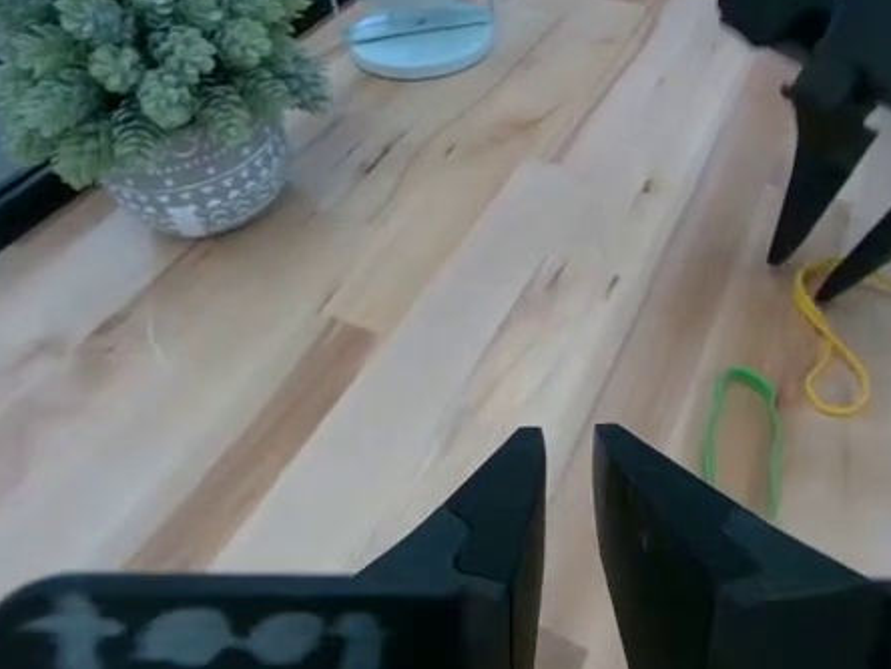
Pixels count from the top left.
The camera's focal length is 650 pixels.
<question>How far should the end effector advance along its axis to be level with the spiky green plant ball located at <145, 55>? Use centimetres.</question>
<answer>Depth-wise, along the approach, the spiky green plant ball located at <145, 55> lies in front of the fingers by 19.5cm.</answer>
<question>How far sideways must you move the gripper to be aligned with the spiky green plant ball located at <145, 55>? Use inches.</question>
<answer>The lateral move that lines the hand up with the spiky green plant ball located at <145, 55> is 6.5in to the left.</answer>
